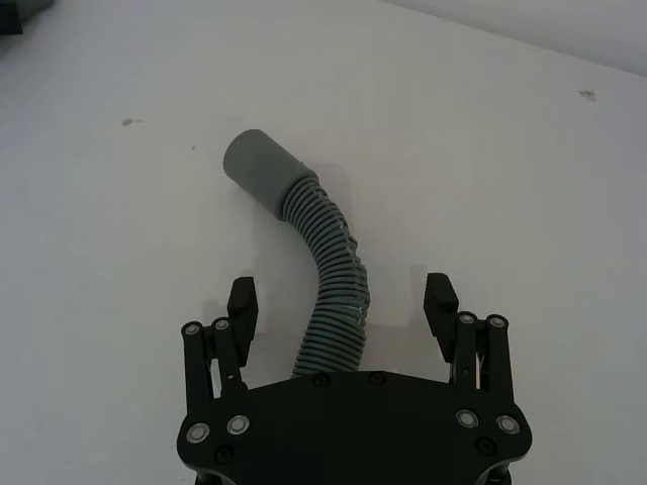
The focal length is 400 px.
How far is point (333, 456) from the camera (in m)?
0.092
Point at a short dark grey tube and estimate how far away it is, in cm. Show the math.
Position in the image: (257, 162)
Edge pixels: (248, 192), (283, 149)
Apparent size = √((283 - 248)² + (192 - 149)²) = 55 px
Real size ≈ 2.6 cm
Depth = focal length × real size / apparent size = 400 × 2.6 / 55 = 18.9 cm
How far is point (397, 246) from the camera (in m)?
0.206
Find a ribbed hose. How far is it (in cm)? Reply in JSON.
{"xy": [334, 341], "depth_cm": 15.8}
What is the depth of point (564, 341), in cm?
18.9
